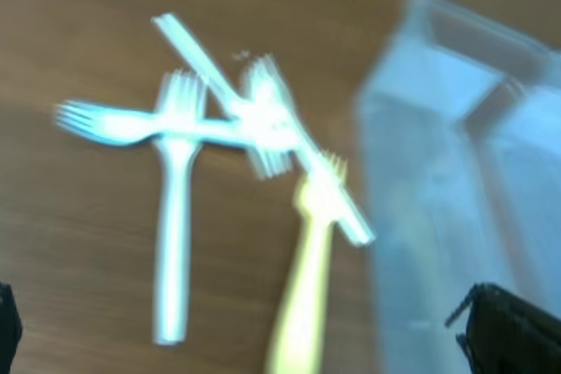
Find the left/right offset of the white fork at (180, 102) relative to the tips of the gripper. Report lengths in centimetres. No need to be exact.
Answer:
4 cm left
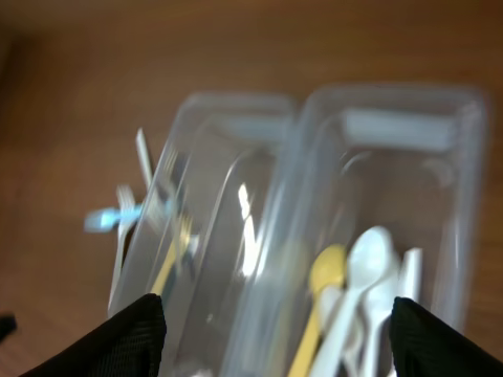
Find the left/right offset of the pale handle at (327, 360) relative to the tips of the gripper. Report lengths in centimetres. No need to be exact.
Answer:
4 cm right
